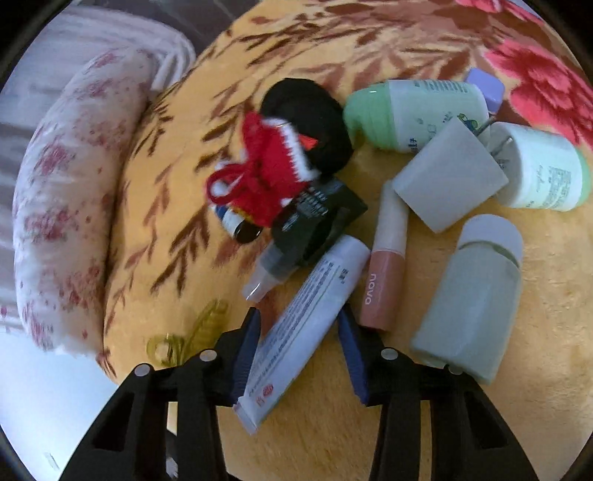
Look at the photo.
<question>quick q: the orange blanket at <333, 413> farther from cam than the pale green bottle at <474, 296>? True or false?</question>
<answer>true</answer>
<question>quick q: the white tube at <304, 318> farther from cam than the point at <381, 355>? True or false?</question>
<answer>true</answer>
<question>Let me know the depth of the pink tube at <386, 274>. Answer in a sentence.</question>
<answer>I'd estimate 9.7 cm.</answer>
